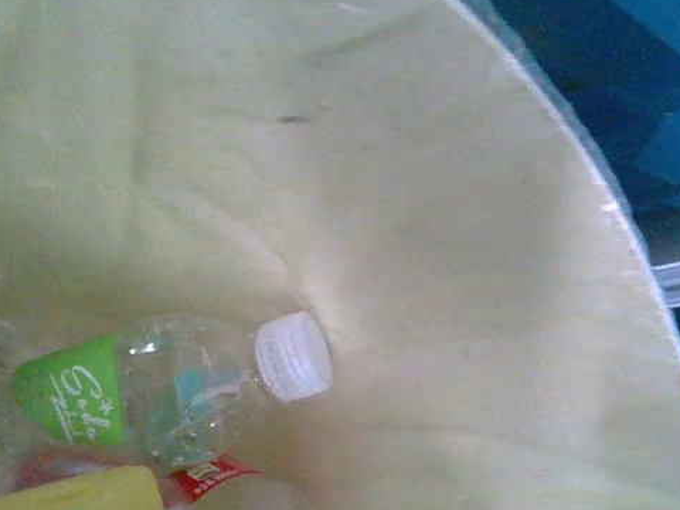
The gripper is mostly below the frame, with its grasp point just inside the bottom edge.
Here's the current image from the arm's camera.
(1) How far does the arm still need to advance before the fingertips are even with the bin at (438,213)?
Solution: 8.2cm.
